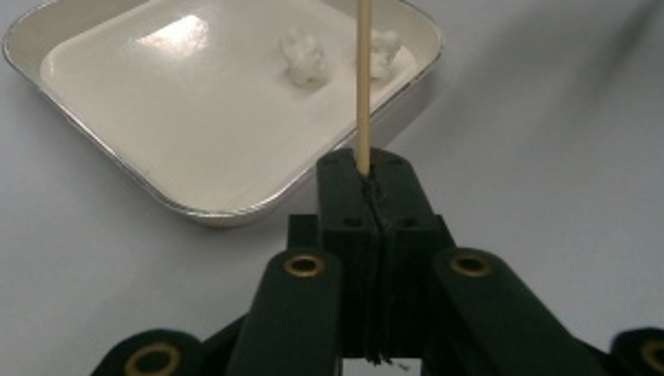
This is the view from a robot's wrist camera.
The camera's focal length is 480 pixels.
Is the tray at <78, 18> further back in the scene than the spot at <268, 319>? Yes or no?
Yes.
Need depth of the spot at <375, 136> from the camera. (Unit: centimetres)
20.1 cm.
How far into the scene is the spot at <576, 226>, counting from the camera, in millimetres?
183 mm.
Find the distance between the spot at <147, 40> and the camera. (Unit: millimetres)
222 mm.
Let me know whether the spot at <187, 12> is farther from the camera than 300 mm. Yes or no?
No.
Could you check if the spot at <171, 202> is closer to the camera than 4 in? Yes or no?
No.
